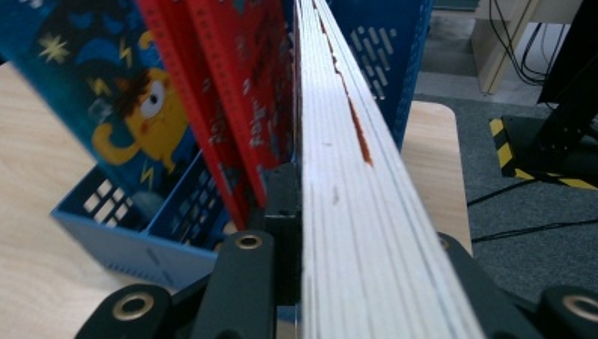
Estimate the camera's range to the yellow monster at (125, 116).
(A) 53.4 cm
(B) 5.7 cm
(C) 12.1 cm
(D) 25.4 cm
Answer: D
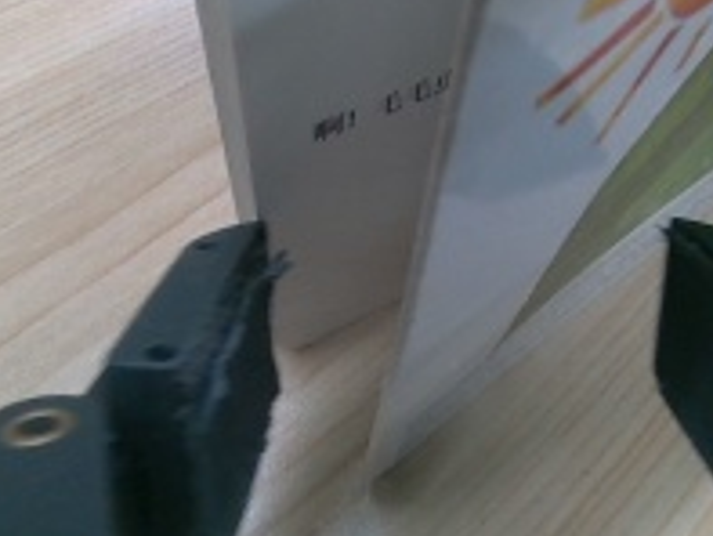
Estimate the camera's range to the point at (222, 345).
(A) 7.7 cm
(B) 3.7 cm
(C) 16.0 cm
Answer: A
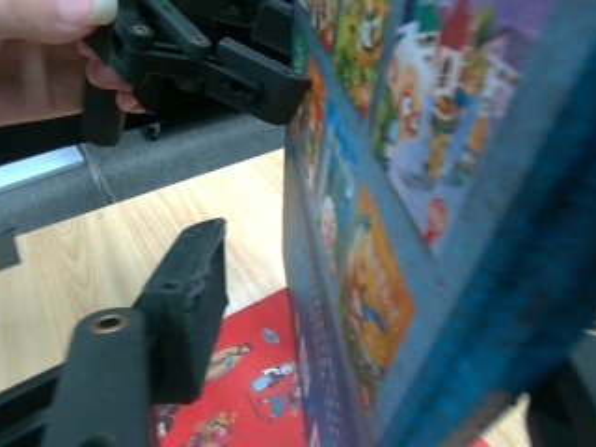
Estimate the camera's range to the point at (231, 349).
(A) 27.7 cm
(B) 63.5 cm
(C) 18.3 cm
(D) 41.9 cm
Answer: A
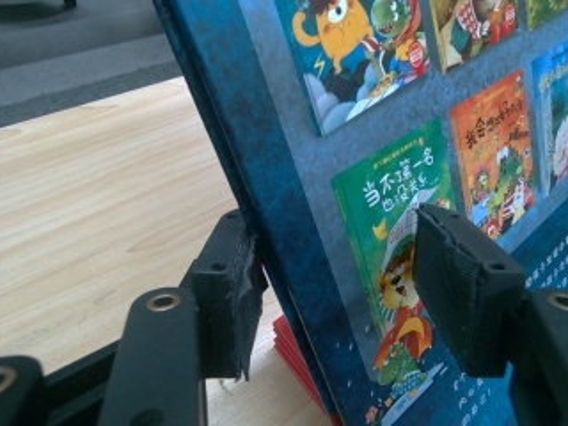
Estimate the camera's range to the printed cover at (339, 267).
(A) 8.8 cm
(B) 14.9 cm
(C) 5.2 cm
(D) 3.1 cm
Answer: A
